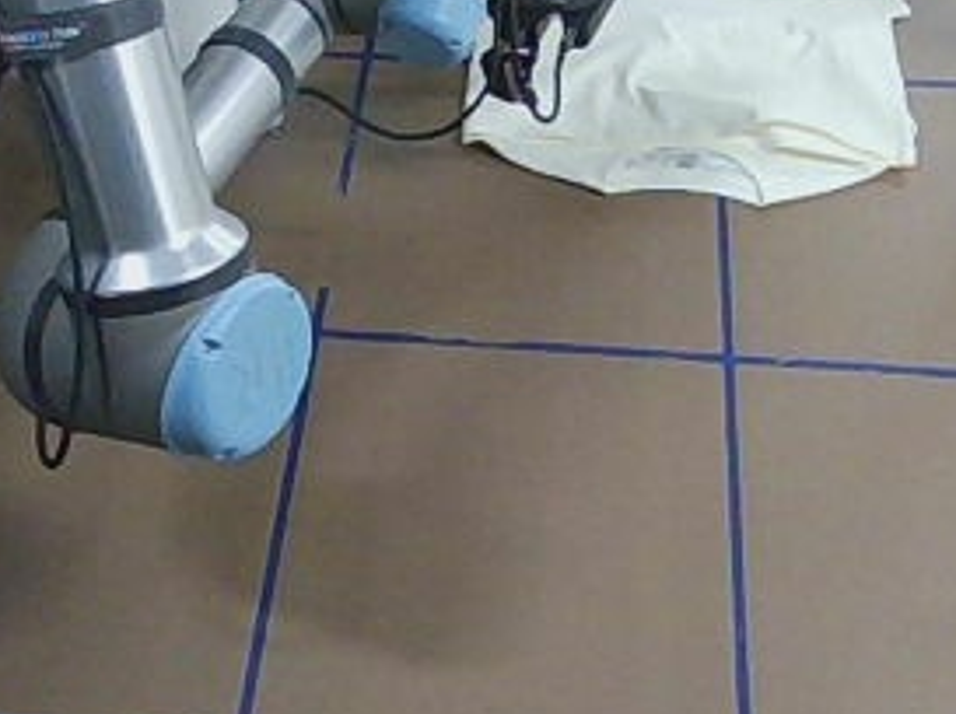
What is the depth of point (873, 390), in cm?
121.4
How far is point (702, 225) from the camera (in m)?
1.332
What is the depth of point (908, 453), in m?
1.176
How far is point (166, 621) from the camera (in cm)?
107.9
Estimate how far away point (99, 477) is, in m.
1.158
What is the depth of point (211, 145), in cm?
96.5
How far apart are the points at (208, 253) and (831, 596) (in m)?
0.623
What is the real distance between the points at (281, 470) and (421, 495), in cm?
12.9
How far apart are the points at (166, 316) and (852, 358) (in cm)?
72.4
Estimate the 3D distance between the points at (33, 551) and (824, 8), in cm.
105.5
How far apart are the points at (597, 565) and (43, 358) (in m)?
0.510
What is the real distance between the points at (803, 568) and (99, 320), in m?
0.643
